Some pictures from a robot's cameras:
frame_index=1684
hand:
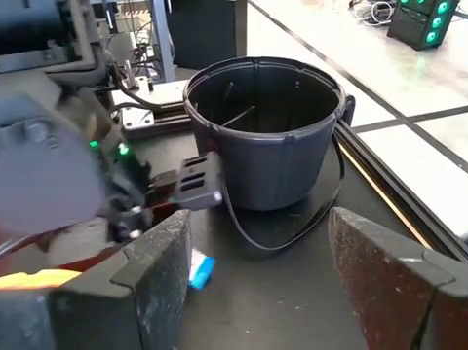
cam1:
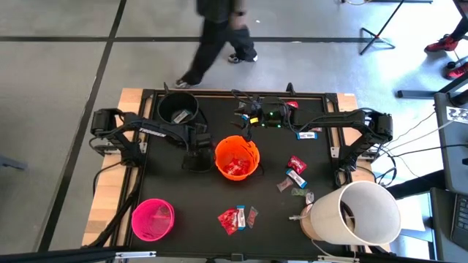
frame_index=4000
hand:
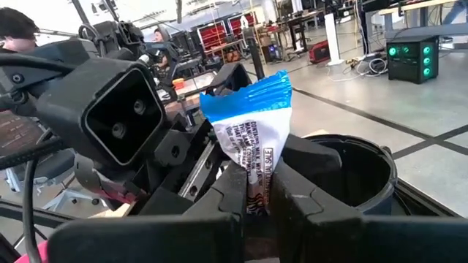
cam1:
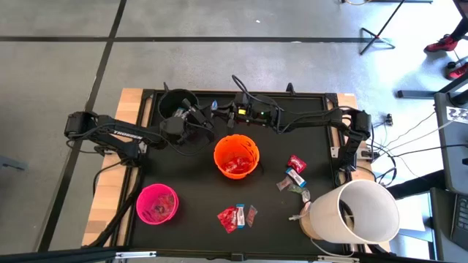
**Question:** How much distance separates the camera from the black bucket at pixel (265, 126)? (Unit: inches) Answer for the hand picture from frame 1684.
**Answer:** 17.6in

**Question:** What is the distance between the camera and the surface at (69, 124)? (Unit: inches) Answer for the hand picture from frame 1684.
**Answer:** 5.8in

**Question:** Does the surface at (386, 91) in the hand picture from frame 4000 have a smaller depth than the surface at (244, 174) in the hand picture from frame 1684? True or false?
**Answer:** false

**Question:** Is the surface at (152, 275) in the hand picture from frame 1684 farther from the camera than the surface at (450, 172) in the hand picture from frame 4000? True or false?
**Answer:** false

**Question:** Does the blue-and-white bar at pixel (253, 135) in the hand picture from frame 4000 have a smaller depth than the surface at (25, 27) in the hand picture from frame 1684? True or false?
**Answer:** true

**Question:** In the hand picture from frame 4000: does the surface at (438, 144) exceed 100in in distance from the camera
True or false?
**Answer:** false

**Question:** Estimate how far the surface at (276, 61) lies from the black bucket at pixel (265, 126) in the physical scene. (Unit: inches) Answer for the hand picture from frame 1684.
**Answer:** 3.5in

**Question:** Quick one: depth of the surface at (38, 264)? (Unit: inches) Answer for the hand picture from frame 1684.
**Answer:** 13.6in

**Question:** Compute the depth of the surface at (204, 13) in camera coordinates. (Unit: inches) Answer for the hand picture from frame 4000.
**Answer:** 199.0in

